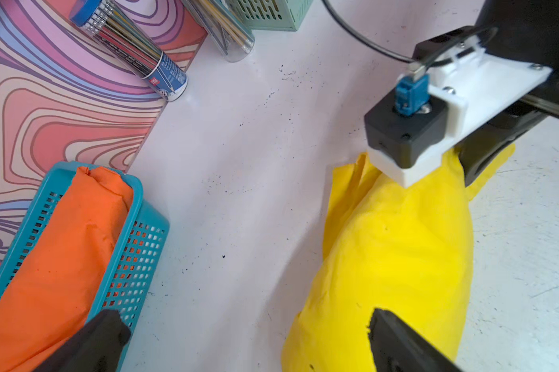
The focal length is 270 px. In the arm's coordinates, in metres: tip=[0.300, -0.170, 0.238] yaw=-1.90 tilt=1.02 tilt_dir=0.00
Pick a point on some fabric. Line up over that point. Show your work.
Fabric: pixel (399, 242)
Going straight down, the gripper lands at: (328, 320)
Offset right in the picture ≈ 0.062 m
Offset up in the picture ≈ 0.052 m
Picture right, in the arm's axes = (cos(yaw), sin(yaw)) = (cos(-1.90), sin(-1.90)) = (-0.323, -0.946)
Picture up, in the arm's axes = (-sin(yaw), cos(yaw)) = (0.946, -0.323)
Move = offset right × picture right + offset up × picture up = 0.062 × (-0.323, -0.946) + 0.052 × (0.946, -0.323) = (0.029, -0.075) m
New position = tip + move = (0.300, -0.170) + (0.029, -0.075) = (0.329, -0.245) m
Length of the move = √(0.029² + (-0.075)²) = 0.080 m
Lined up before moving (within 0.02 m)? 0.080 ≥ 0.02, so no
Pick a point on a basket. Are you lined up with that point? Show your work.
Basket: pixel (121, 293)
Going straight down, the gripper lands at: (328, 320)
Offset right in the picture ≈ -0.274 m
Offset up in the picture ≈ 0.030 m
Picture right, in the arm's axes = (cos(yaw), sin(yaw)) = (cos(-1.90), sin(-1.90)) = (-0.323, -0.946)
Picture up, in the arm's axes = (-sin(yaw), cos(yaw)) = (0.946, -0.323)
Move = offset right × picture right + offset up × picture up = -0.274 × (-0.323, -0.946) + 0.030 × (0.946, -0.323) = (0.117, 0.250) m
New position = tip + move = (0.300, -0.170) + (0.117, 0.250) = (0.417, 0.080) m
Length of the move = √(0.117² + 0.250²) = 0.276 m
Lined up (within 0.02 m)? 0.276 ≥ 0.02, so no
